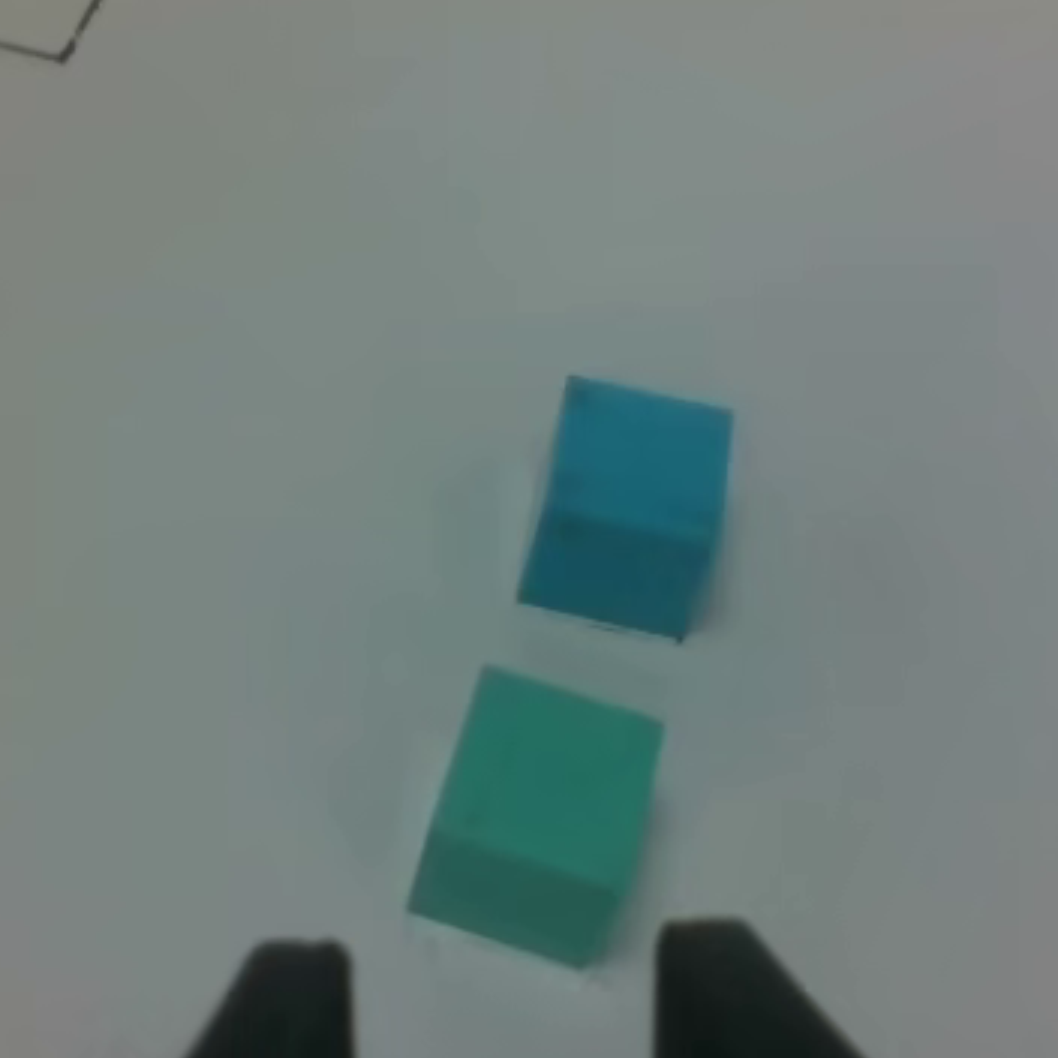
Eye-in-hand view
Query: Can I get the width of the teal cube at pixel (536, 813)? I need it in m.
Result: 0.041 metres.
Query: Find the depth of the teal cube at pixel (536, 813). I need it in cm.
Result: 35.8 centimetres.
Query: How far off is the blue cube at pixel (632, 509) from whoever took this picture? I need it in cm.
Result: 40.5 centimetres.
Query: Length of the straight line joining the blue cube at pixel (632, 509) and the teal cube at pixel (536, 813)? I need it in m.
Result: 0.081 metres.
